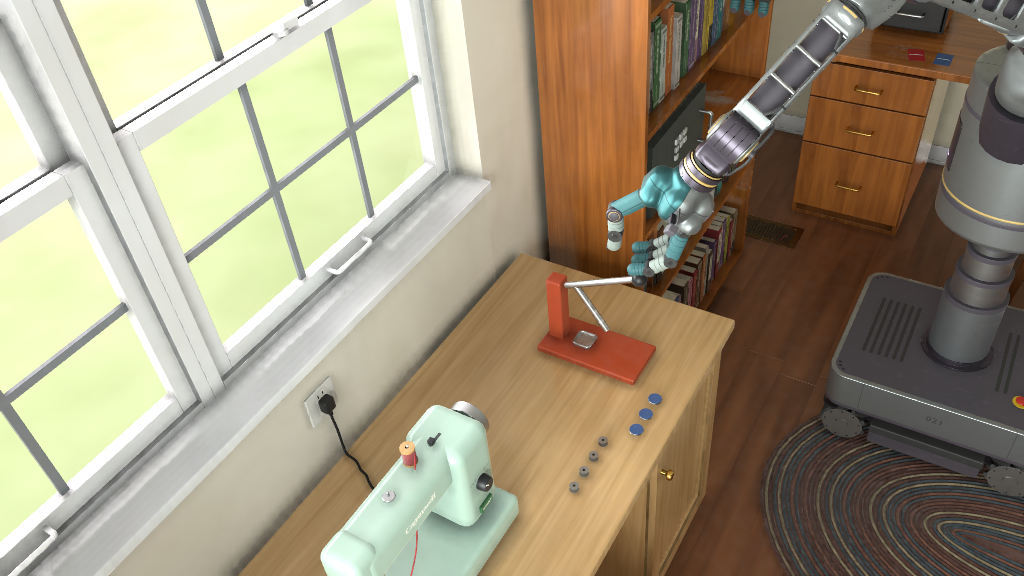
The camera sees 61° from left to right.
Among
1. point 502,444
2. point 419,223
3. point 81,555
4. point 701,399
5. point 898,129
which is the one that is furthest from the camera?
point 898,129

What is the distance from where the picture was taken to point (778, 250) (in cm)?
349.5

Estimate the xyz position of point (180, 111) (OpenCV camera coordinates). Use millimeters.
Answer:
(-546, -291, 1436)

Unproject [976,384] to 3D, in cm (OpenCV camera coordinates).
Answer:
(135.6, 28.2, 254.5)

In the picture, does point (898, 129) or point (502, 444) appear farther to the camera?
point (898, 129)

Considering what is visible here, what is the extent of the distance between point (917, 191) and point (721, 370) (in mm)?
1386

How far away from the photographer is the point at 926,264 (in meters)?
3.36

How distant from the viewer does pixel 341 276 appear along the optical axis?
6.326 ft

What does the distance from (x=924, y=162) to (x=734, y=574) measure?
2.18 m

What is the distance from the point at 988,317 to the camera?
8.083 feet

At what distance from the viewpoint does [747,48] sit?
9.652 ft

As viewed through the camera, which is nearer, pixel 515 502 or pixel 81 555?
pixel 81 555

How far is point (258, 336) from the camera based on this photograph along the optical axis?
1764 millimetres

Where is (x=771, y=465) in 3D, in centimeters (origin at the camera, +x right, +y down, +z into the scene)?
(81.0, 55.4, 272.1)

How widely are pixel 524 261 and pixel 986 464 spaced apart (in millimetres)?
1501

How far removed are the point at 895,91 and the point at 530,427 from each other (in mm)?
2037

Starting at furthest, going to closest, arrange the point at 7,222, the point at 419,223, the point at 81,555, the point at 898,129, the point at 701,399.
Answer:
the point at 898,129 > the point at 701,399 > the point at 419,223 > the point at 81,555 > the point at 7,222

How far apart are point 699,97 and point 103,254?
1.70m

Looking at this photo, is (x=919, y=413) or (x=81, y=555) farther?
(x=919, y=413)

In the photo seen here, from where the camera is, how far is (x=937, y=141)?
12.467ft

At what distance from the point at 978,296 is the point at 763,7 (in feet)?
3.35

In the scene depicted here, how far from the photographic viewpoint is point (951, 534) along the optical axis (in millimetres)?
2494

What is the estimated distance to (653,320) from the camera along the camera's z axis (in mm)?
2186
